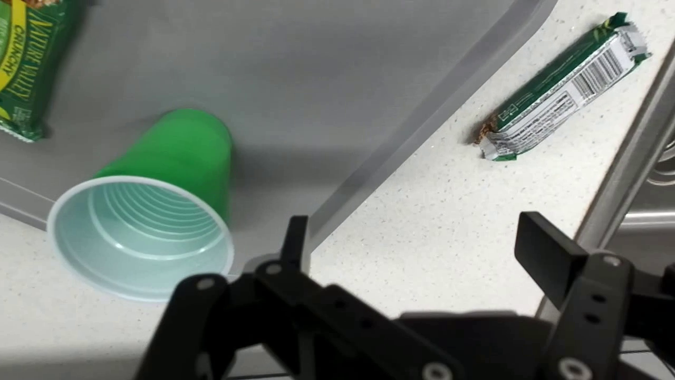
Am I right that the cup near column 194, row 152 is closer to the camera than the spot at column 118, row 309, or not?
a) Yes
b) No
a
